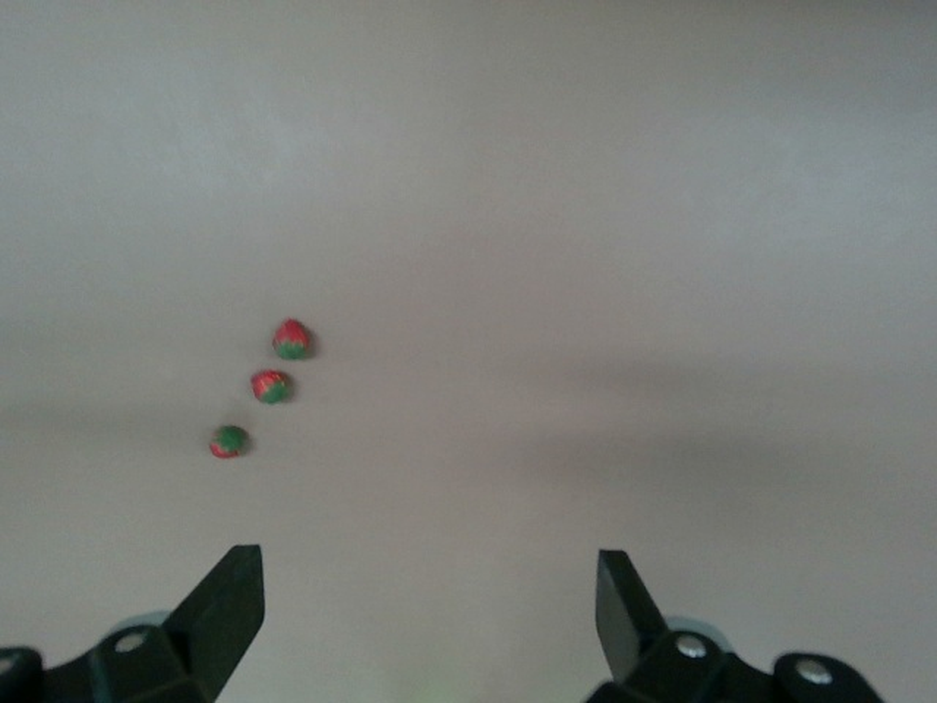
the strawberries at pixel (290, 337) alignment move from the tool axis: Left: 0.158 metres, up: 0.031 metres.
